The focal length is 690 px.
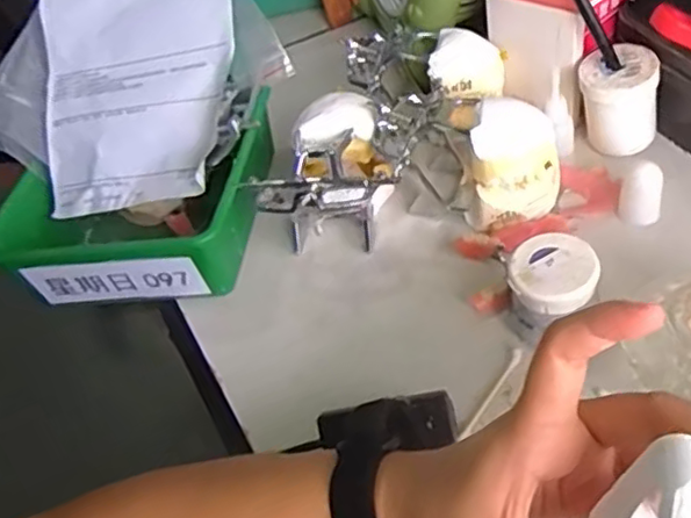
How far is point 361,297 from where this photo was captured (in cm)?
46.0

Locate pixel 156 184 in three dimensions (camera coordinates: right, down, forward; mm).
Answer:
(-123, -50, 484)

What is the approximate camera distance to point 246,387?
1.414 ft

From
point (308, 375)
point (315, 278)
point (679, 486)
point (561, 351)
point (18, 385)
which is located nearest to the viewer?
point (679, 486)

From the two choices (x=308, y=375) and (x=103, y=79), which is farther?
(x=103, y=79)

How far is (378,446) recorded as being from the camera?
314mm

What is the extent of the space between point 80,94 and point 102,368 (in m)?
1.487

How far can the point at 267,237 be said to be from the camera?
511mm

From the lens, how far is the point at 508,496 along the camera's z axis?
242 millimetres

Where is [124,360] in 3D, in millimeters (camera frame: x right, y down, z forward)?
(-553, 259, 1898)

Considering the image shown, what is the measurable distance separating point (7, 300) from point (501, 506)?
2.042 metres

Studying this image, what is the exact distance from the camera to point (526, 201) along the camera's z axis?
1.535ft

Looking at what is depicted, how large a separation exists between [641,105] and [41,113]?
428mm

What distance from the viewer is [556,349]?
23.3 cm

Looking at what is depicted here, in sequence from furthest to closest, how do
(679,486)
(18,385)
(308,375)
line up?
1. (18,385)
2. (308,375)
3. (679,486)

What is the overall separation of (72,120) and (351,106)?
188mm

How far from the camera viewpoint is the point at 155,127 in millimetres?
487

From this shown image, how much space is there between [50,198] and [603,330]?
410 mm

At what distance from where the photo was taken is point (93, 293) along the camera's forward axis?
1.571ft

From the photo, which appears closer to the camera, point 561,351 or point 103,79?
point 561,351

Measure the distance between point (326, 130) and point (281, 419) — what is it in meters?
0.195

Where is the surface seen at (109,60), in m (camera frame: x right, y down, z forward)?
(-0.158, -0.136, 0.502)

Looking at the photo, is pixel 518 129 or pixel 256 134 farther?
pixel 256 134
